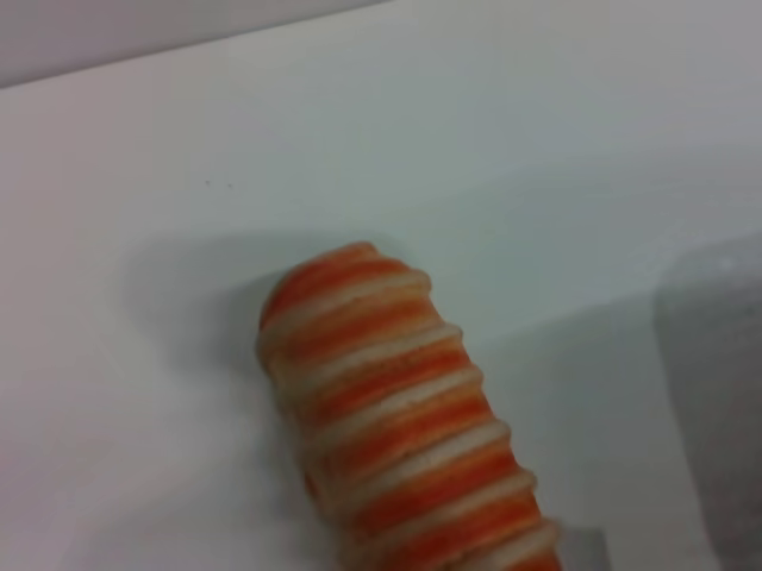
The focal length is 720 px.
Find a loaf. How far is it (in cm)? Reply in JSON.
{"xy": [393, 416], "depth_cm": 20.9}
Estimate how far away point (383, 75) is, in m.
0.308
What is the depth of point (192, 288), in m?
0.265
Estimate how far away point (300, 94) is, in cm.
30.0
